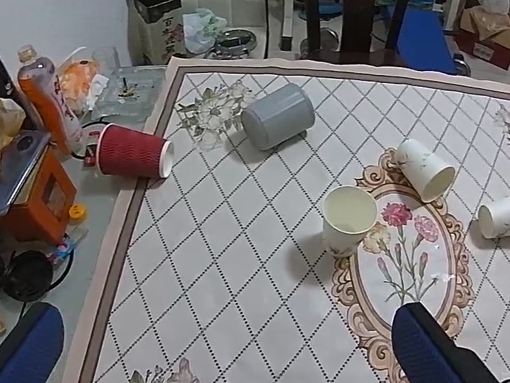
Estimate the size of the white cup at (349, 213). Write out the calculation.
True span: about 9.0 cm
Edge pixels: (349, 186), (351, 254)
Span in the image = sqrt((351 - 349)^2 + (254 - 186)^2) = 68 px
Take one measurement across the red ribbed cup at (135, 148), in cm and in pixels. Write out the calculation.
True span: about 7.4 cm
Edge pixels: (131, 176), (139, 131)
Span in the image = sqrt((139 - 131)^2 + (176 - 131)^2) = 46 px
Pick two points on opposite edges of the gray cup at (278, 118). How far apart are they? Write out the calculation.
True span: about 8.1 cm
Edge pixels: (266, 95), (289, 138)
Span in the image = sqrt((289 - 266)^2 + (138 - 95)^2) = 49 px
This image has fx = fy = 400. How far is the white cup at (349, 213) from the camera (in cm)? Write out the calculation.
Distance = focal length * true span / span in the image = 400 * 9.0 / 68 = 52.9 cm
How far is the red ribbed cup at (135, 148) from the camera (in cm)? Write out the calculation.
Distance = focal length * true span / span in the image = 400 * 7.4 / 46 = 64.3 cm
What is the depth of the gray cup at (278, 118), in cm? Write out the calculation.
Distance = focal length * true span / span in the image = 400 * 8.1 / 49 = 66.1 cm
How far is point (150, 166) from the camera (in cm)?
62.7
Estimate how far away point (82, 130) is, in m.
0.74
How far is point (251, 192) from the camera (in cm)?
63.6
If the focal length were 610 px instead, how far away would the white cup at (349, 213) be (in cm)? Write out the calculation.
Distance = focal length * true span / span in the image = 610 * 9.0 / 68 = 80.7 cm
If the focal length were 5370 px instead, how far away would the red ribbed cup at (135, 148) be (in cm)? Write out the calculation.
Distance = focal length * true span / span in the image = 5370 * 7.4 / 46 = 863.9 cm
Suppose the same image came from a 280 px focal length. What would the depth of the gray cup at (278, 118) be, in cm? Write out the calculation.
Distance = focal length * true span / span in the image = 280 * 8.1 / 49 = 46.3 cm
